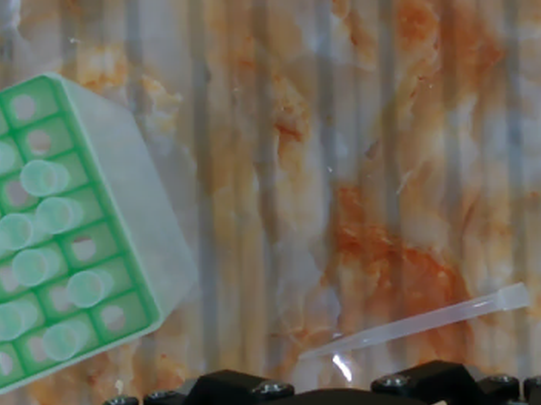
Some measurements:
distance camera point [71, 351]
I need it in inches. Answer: Point [71, 351] sits about 12.4 inches away.
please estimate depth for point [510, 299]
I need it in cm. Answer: 43.0 centimeters or so.
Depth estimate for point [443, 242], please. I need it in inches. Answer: Looks like 17.4 inches.
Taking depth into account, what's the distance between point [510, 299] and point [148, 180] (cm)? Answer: Around 23.7 centimeters, point to point.
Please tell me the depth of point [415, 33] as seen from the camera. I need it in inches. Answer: I'd say 17.3 inches.
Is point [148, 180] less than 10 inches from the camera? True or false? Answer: False
